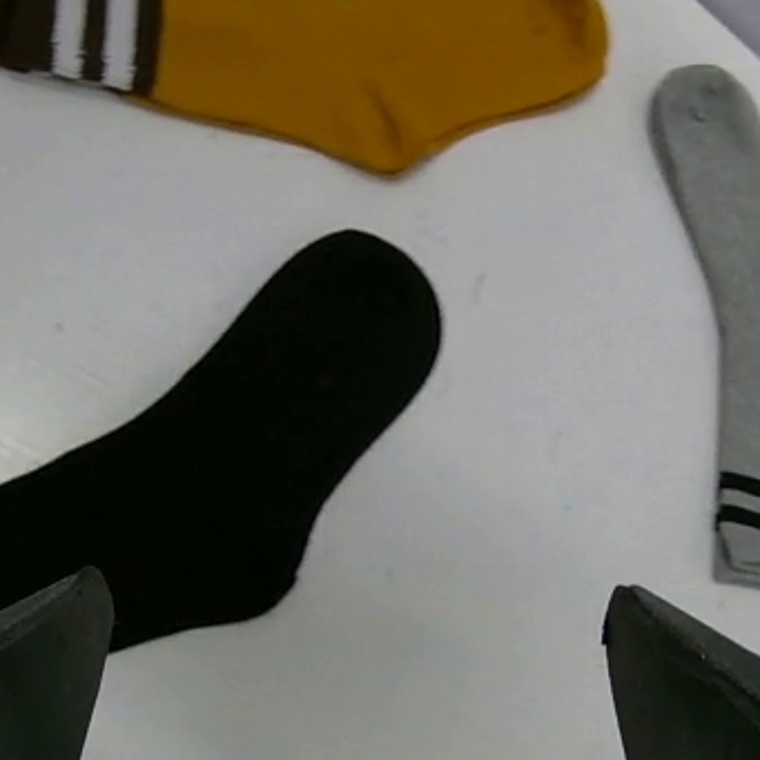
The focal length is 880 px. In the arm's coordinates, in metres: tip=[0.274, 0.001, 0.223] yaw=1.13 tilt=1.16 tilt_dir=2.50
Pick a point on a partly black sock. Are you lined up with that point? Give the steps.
Partly black sock: pixel (195, 504)
Where the gripper would land if lowered vertically: (143, 655)
Error right in the picture ≈ 0.015 m
Error up in the picture ≈ 0.060 m
Picture right, in the arm's axes = (cos(yaw), sin(yaw)) = (cos(1.13), sin(1.13)) = (0.427, 0.904)
Picture up, in the arm's axes = (-sin(yaw), cos(yaw)) = (-0.904, 0.427)
Move = error right × picture right + error up × picture up = 0.015 × (0.427, 0.904) + 0.060 × (-0.904, 0.427) = (-0.048, 0.039) m
New position = tip + move = (0.274, 0.001) + (-0.048, 0.039) = (0.226, 0.040) m
Length of the move = √((-0.048)² + 0.039²) = 0.062 m
Lined up (within 0.02 m)? 0.062 ≥ 0.02, so no
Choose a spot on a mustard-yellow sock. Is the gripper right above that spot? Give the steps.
Mustard-yellow sock: pixel (382, 79)
Where the gripper would land if lowered vertically: (143, 655)
Error right in the picture ≈ 0.086 m
Error up in the picture ≈ 0.275 m
Picture right, in the arm's axes = (cos(yaw), sin(yaw)) = (cos(1.13), sin(1.13)) = (0.427, 0.904)
Picture up, in the arm's axes = (-sin(yaw), cos(yaw)) = (-0.904, 0.427)
Move = error right × picture right + error up × picture up = 0.086 × (0.427, 0.904) + 0.275 × (-0.904, 0.427) = (-0.212, 0.195) m
New position = tip + move = (0.274, 0.001) + (-0.212, 0.195) = (0.062, 0.196) m
Length of the move = √((-0.212)² + 0.195²) = 0.288 m
Lined up (within 0.02 m)? 0.288 ≥ 0.02, so no
